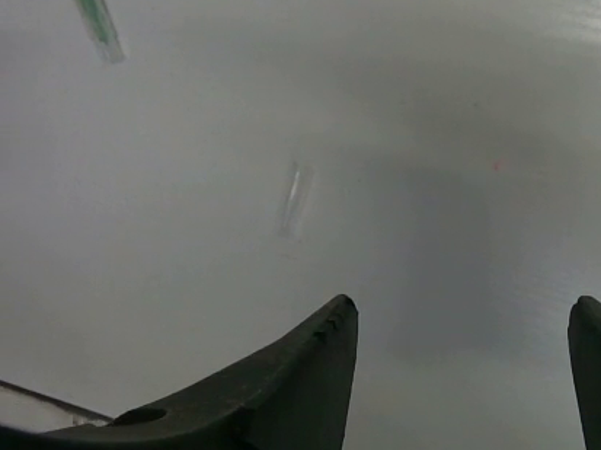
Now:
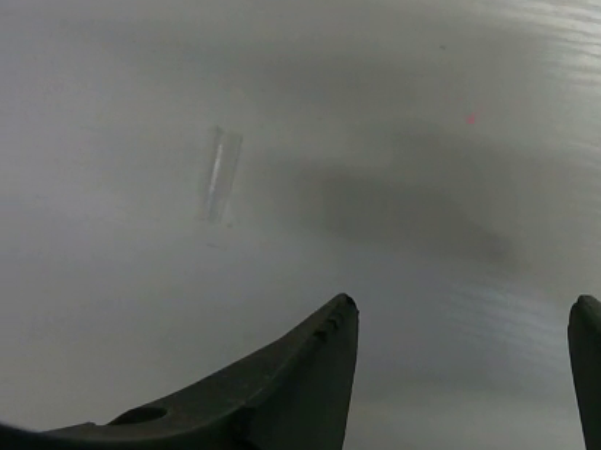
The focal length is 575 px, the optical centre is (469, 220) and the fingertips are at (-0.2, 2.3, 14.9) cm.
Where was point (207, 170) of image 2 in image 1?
[285, 195]
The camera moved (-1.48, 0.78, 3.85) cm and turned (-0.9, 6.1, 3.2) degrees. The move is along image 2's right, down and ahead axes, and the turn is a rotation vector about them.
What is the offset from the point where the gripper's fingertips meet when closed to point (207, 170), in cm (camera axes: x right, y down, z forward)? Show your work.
Match in image 1: (285, 195)
Lens distortion: small
With the camera's turn undone = (285, 195) rotated by (0.9, -6.1, -3.2) degrees = (213, 197)
Parallax in y = 197 - 170 = 27 px
Pixels from centre = 197 - 220 = -23 px
Depth = (focal length * move down - pixels from centre * move ahead) / parallax = (575 * 0.78 - (-23) * 3.85) / 27 = (448.5 - (-88.55)) / 27 = 537.05 / 27 = 19.9 cm
Right of the camera = (x - centre x) * depth / focal length = (207 - 469) * 19.9 / 575 = -9.1 cm
Down from the camera = (y - centre y) * depth / focal length = (170 - 220) * 19.9 / 575 = -1.7 cm
From the fingertips = (right, down, depth) - fingertips = (-9.1, -1.7, 19.9) - (-0.2, 2.3, 14.9) = (-8.9, -4.0, 5.0) cm
Between the fingers? no
